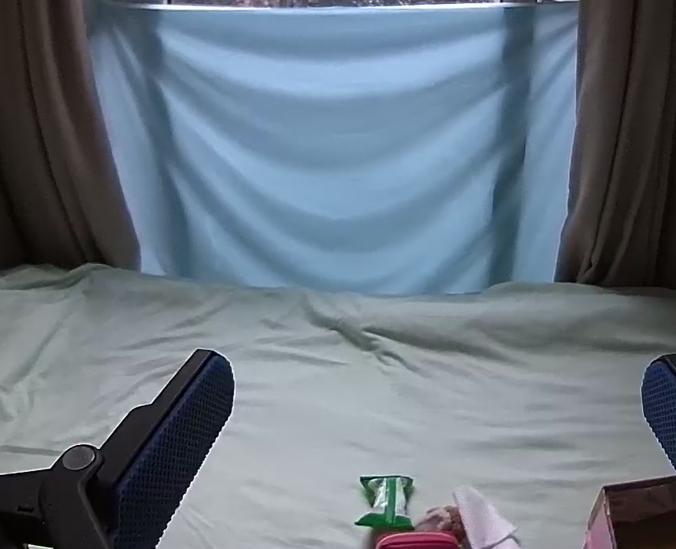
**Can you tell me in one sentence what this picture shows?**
Two dark blue gripper pads reach over a surface covered with a pale green sheet, with a few small items at the bottom edge and a light blue cloth hanging between brown curtains behind.

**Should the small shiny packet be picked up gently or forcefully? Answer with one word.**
Gently

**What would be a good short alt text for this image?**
A gripper's view of small items on a rumpled sheet beneath a draped window.

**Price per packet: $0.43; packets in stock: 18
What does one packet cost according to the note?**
$0.43 per packet

**Any idea how far the bed located at (x=440, y=365) is from the point at (x=564, y=237)? Use inches.**
14.8 inches.

